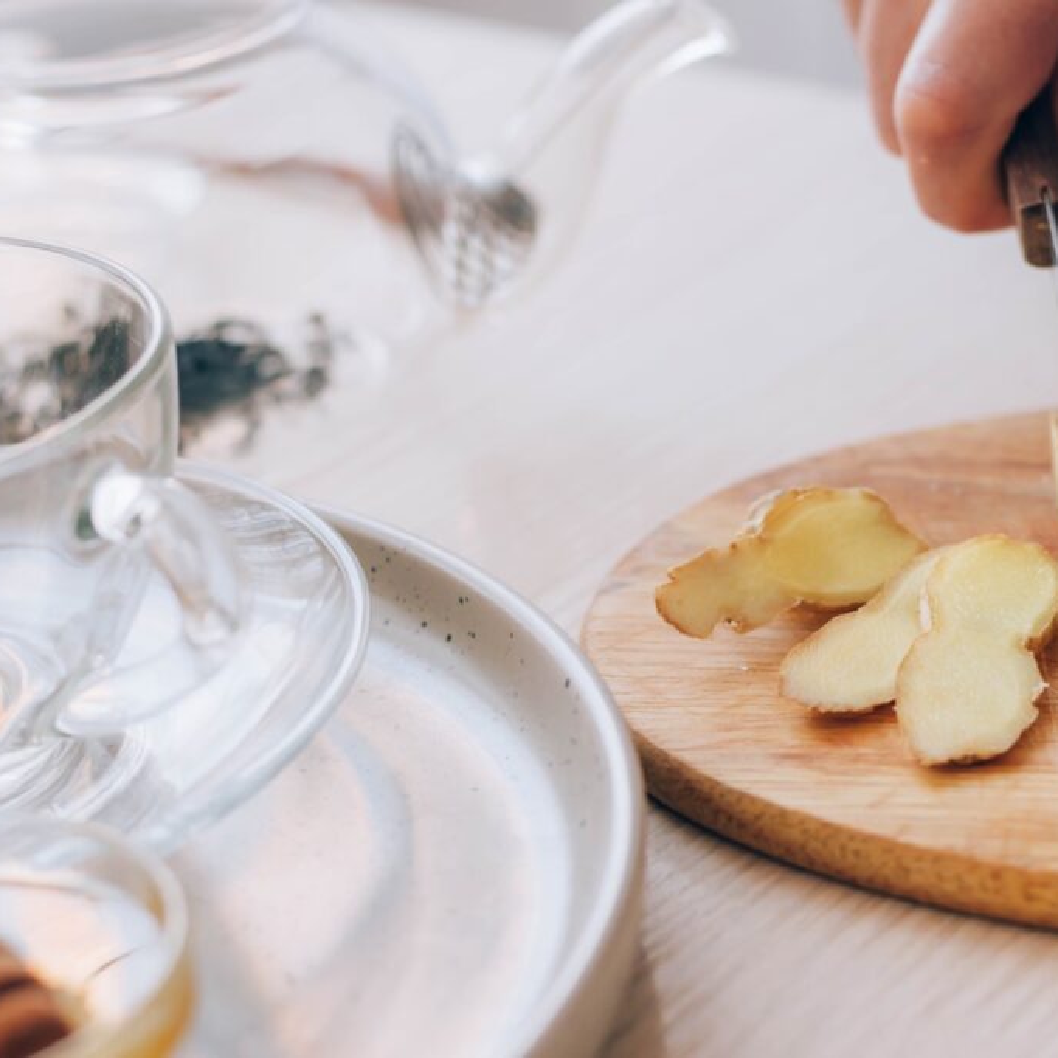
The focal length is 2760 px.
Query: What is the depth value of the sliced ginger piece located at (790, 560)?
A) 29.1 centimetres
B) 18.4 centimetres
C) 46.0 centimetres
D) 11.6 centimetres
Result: C
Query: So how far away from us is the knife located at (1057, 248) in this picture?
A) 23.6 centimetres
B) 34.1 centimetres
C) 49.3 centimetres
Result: C
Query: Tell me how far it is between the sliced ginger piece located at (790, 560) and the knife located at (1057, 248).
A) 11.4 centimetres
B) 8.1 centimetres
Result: B
